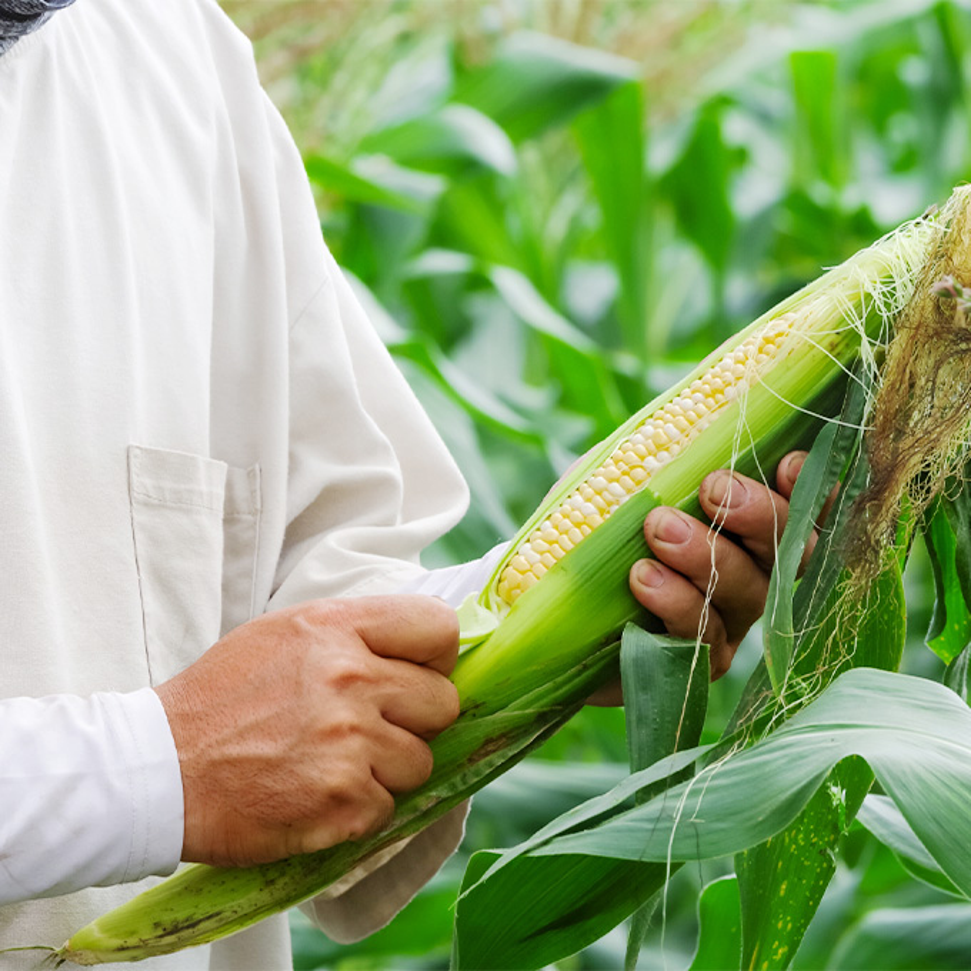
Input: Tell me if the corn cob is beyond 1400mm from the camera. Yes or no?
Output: No
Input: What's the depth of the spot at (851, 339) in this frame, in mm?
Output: 784mm
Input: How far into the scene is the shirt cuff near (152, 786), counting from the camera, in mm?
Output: 723mm
